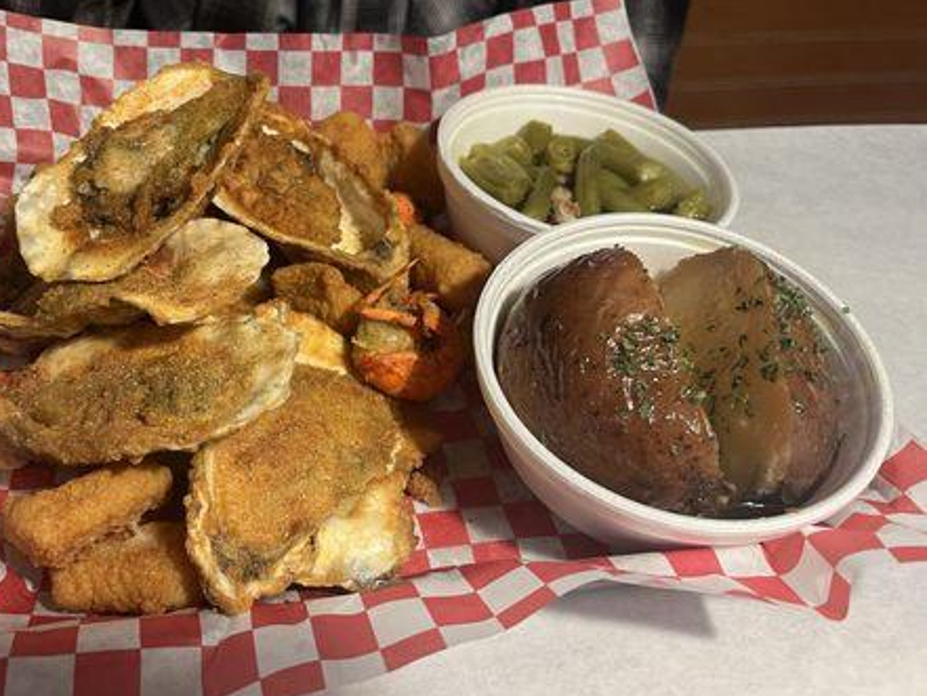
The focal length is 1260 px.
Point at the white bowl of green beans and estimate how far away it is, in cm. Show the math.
Location: (568, 165)
Edges: (438, 160), (728, 169)
Size in pixels = √((728 - 438)² + (169 - 160)²) = 290 px
Real size ≈ 10.4 cm
Distance from the camera = focal length · real size / size in pixels = 1260 · 10.4 / 290 = 45.2 cm
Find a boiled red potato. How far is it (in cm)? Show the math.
Location: (610, 383)
Edges: (543, 278), (692, 509)
Size in pixels = √((692 - 543)² + (509 - 278)²) = 275 px
Real size ≈ 7.2 cm
Distance from the camera = focal length · real size / size in pixels = 1260 · 7.2 / 275 = 33.0 cm
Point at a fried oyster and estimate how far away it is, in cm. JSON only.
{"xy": [135, 392], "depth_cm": 34.8}
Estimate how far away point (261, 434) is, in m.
0.349
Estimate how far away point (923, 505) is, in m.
0.349
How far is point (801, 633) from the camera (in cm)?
34.3
